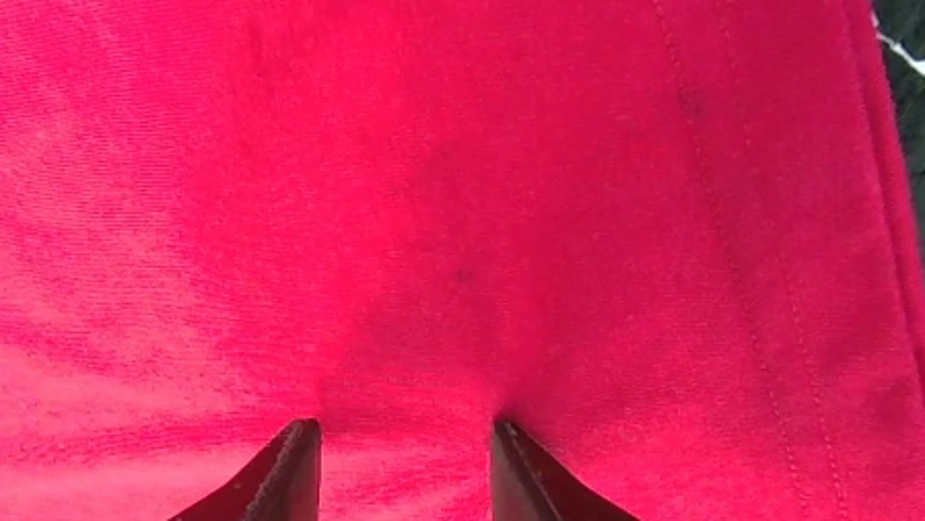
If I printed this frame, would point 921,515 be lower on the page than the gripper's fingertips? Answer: yes
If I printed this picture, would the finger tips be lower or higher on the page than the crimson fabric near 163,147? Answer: lower
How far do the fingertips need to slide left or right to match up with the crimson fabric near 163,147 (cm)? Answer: left 3.7 centimetres
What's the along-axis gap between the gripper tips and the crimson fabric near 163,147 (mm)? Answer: roughly 24 millimetres
